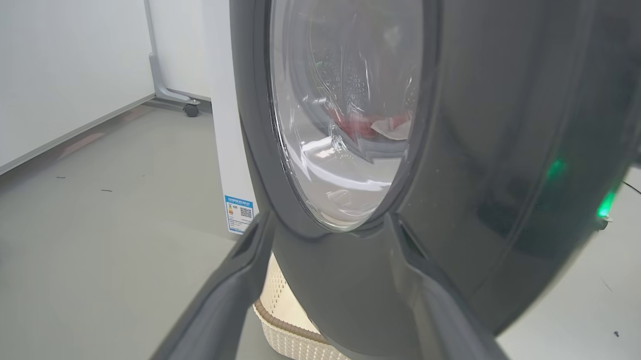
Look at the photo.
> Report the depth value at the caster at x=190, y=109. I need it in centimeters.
About 123.9 centimeters.
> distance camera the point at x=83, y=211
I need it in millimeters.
About 729 millimeters.
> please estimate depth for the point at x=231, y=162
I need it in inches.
About 21.7 inches.
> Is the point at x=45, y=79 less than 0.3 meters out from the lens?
No.
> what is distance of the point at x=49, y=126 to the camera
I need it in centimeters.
About 81.3 centimeters.
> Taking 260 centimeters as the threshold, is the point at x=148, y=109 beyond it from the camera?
No.
